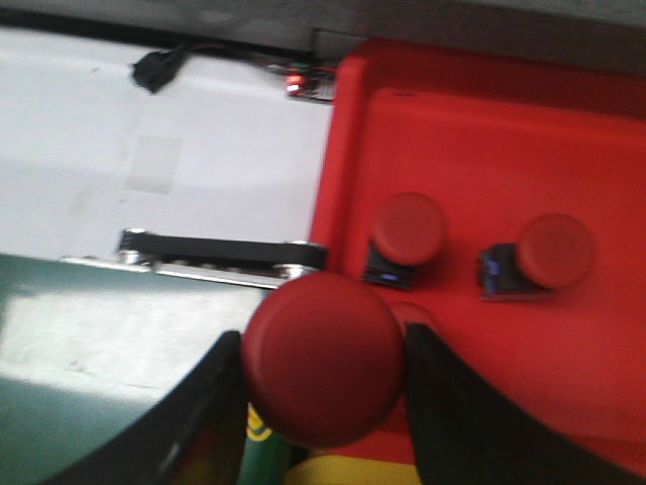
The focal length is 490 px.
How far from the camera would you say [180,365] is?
0.766ft

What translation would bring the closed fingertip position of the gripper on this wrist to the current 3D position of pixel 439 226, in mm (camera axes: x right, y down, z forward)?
(56, -34, 129)

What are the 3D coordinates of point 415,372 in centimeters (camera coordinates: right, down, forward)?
(1.8, 2.9, 10.2)

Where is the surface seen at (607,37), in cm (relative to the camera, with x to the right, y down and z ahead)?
(15.6, -10.8, 27.7)

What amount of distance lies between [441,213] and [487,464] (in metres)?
0.193

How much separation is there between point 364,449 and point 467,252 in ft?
0.454

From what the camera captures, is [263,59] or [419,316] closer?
[419,316]

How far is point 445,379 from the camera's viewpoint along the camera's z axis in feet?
0.288

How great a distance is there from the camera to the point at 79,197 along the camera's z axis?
1.089 feet

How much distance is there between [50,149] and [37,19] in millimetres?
108

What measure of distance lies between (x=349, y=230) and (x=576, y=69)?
0.577ft

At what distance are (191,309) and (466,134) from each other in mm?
224

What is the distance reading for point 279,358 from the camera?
0.340 ft

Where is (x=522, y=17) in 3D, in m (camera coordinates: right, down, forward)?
(0.107, -0.117, 0.273)

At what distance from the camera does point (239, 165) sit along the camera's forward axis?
1.128 feet

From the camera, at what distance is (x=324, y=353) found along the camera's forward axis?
0.345 feet

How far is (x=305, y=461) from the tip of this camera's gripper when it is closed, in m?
0.164

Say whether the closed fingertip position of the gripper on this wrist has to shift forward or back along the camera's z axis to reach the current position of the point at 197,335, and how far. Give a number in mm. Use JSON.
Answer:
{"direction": "forward", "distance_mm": 120}

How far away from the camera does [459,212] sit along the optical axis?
0.330 meters

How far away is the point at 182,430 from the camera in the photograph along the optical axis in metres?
0.074

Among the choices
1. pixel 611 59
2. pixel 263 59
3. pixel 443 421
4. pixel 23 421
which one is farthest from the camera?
pixel 263 59

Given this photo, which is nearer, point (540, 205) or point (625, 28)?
point (625, 28)

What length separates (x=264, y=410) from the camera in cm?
10.2

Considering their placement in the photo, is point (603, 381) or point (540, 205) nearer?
point (603, 381)

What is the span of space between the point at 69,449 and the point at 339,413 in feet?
0.588

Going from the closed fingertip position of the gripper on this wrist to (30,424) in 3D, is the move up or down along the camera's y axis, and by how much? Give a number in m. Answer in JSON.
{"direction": "down", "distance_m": 0.055}

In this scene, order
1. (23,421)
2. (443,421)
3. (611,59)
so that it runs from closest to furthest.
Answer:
(443,421)
(23,421)
(611,59)
